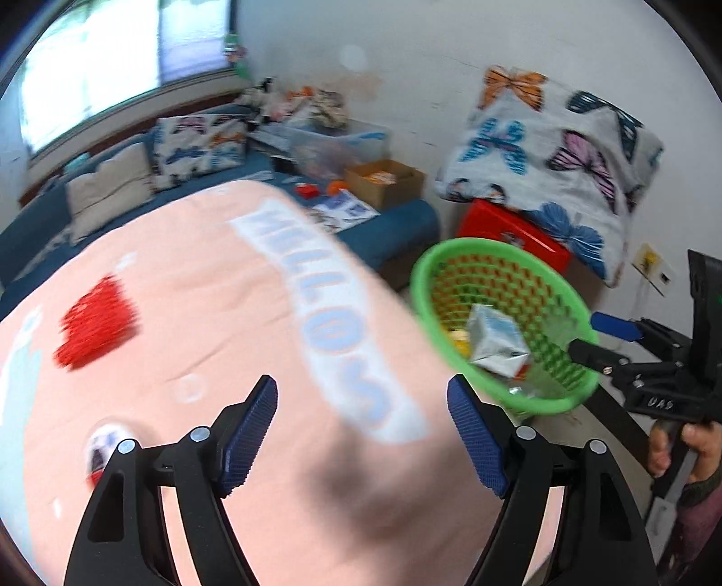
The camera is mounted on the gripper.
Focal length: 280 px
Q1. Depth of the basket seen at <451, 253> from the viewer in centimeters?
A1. I'd say 36.5 cm.

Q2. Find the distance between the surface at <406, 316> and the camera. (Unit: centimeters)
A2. Looks like 27.0 cm.

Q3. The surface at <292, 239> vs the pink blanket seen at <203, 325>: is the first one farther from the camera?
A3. Yes

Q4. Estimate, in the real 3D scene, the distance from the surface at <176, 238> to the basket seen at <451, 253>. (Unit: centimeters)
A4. I'd say 40.3 cm.

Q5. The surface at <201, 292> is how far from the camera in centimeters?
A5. Its depth is about 27.3 cm.

